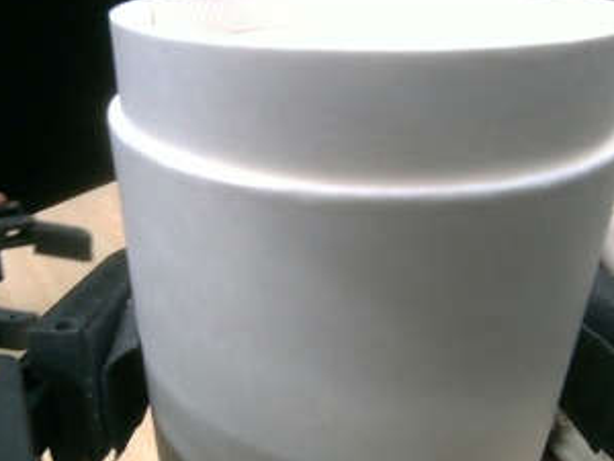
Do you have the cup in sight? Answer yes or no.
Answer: yes
